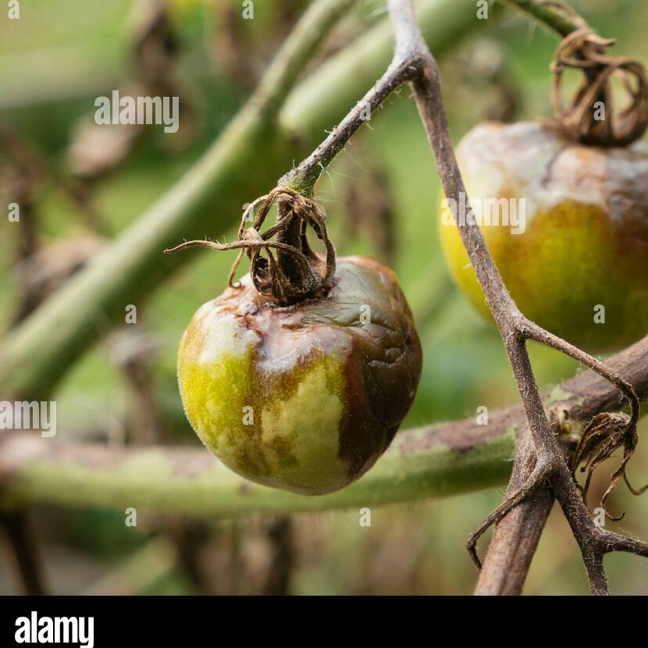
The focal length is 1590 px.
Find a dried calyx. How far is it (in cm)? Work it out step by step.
Position in the image: (280, 247)
Edge pixels: (240, 222), (331, 279)
Span in pixels = √((331 - 240)² + (279 - 222)²) = 107 px
Actual span ≈ 1.6 cm
Distance from the camera = focal length × actual span / span in pixels = 1590 × 1.6 / 107 = 23.8 cm
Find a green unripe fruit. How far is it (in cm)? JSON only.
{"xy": [582, 230], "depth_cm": 27.1}
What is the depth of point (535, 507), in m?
0.214
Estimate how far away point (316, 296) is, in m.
0.241
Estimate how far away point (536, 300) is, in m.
0.273
